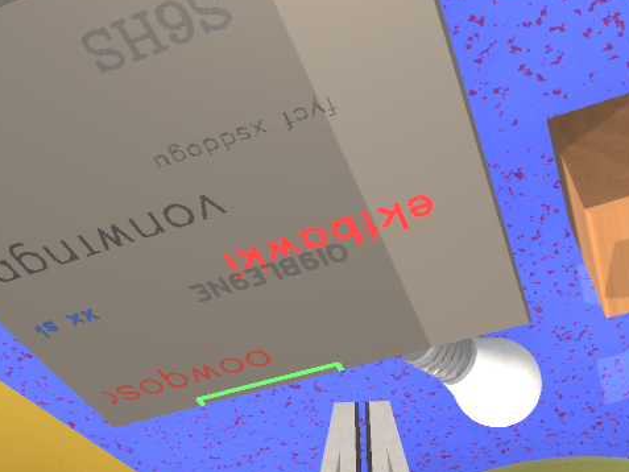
Question: The box at 211,166: less than 5.4 centimeters from camera? Answer yes or no.
Answer: No.

Question: Camera-to-pixel 9,435 range?
Answer: 22.8 centimeters.

Question: What's farther from the viewpoint: pixel 563,81 or the bulb at 485,377?
Answer: The bulb at 485,377.

Question: For this image, determine the depth of pixel 521,451.
Answer: 23.3 centimeters.

Question: What's the depth of pixel 402,24 in this frame?
Answer: 11.1 centimeters.

